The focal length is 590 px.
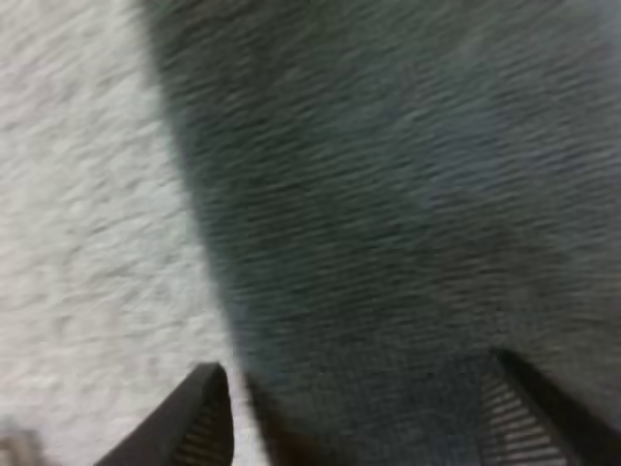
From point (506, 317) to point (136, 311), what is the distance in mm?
72

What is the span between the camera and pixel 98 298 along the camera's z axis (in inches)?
4.75

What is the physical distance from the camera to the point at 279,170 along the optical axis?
10.7cm

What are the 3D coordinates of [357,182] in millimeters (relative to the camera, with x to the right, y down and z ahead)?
(6, -11, 106)

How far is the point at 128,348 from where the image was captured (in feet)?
0.404

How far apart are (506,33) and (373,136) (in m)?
0.027

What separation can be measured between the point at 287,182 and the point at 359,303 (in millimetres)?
27

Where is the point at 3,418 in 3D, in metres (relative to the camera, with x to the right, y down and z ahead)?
(-0.072, 0.039, 0.133)

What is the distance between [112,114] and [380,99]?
4.9 cm

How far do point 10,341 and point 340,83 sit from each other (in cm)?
8.8

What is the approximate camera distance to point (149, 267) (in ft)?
0.383

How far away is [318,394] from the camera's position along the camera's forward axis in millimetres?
119

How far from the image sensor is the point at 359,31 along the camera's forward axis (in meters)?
0.099

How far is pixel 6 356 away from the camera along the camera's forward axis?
12.8cm

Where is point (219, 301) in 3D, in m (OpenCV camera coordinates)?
(-0.021, 0.011, 0.117)

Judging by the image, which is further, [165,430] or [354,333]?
[354,333]

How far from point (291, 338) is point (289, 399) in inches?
0.54

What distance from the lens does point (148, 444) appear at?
0.258ft

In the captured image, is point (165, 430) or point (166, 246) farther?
point (166, 246)

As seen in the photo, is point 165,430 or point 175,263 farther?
point 175,263

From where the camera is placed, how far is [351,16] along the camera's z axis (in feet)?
0.322
